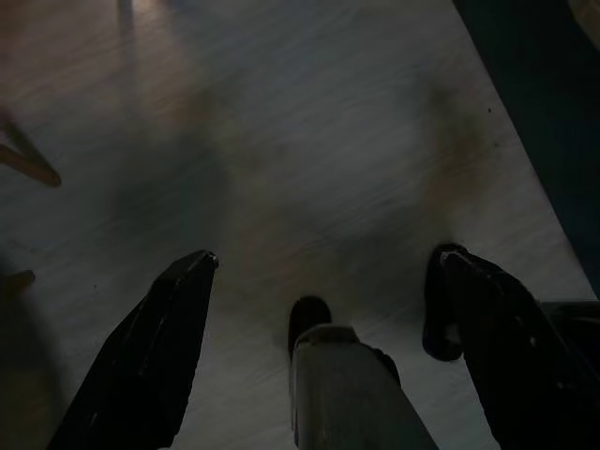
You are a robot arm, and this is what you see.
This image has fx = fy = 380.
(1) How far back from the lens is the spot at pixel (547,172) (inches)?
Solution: I'd estimate 24.5in.
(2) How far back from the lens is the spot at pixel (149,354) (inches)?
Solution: I'd estimate 2.7in.
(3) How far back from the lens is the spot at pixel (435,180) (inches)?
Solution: I'd estimate 25.0in.
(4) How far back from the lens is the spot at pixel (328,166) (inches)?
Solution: I'd estimate 24.6in.
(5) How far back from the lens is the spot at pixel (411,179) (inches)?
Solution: I'd estimate 24.8in.
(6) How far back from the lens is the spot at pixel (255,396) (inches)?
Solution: I'd estimate 24.2in.
